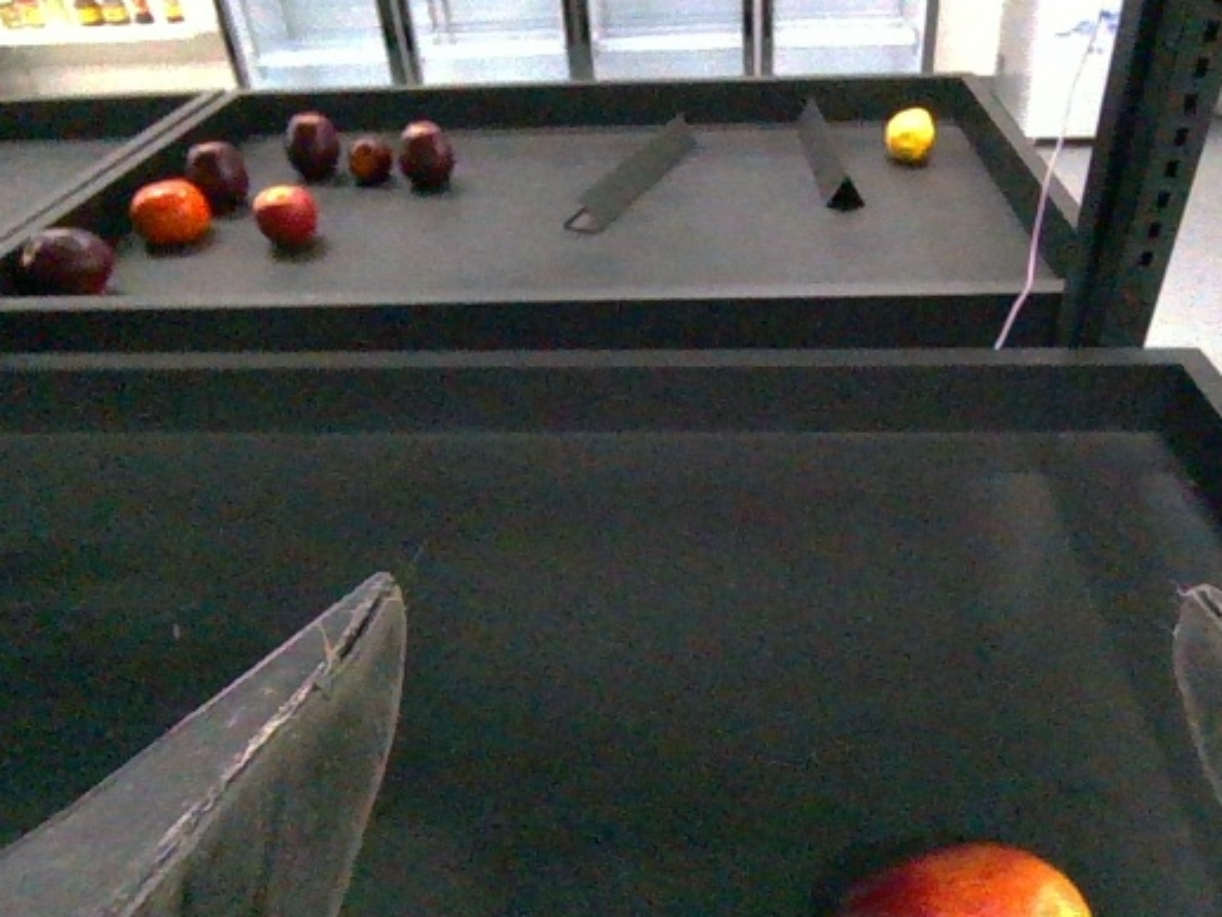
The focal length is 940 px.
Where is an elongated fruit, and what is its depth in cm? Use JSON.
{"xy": [960, 908], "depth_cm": 41.8}
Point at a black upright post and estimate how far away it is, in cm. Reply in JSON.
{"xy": [1161, 90], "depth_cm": 66.3}
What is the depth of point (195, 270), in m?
1.070
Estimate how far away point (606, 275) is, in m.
1.041
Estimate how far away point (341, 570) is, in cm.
67.2
